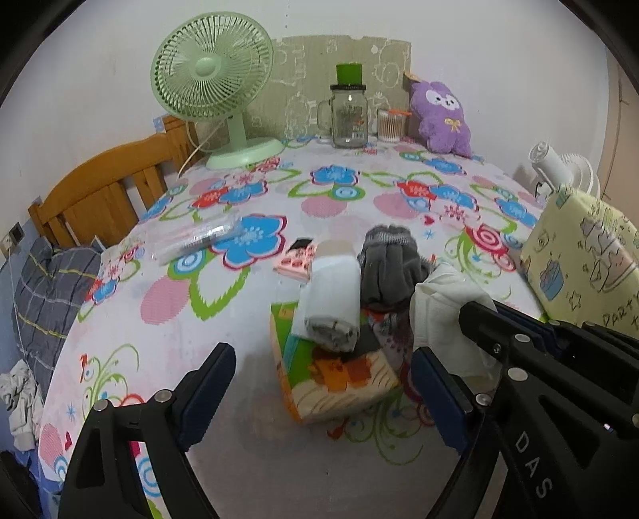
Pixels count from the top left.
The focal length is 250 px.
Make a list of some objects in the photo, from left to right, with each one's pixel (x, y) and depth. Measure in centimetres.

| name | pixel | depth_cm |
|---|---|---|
| clear plastic package | [165, 248] | 21.4 |
| tissue pack | [317, 384] | 10.9 |
| white cloth | [327, 313] | 11.6 |
| glass mason jar | [344, 117] | 40.5 |
| cotton swab container | [391, 123] | 46.6 |
| gray sock | [391, 265] | 15.4 |
| white cloth | [436, 302] | 11.8 |
| purple plush toy | [443, 128] | 41.5 |

